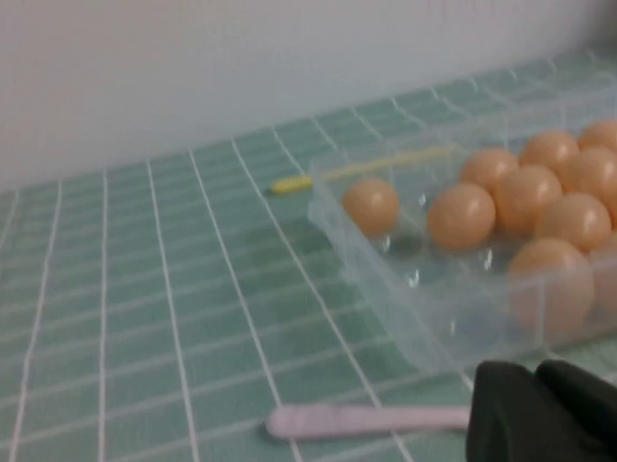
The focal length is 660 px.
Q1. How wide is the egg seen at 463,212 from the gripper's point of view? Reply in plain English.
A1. The breadth of the egg seen at 463,212 is about 4.5 centimeters.

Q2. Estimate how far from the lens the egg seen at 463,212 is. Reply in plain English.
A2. Looking through the camera, the egg seen at 463,212 is about 45.4 centimeters away.

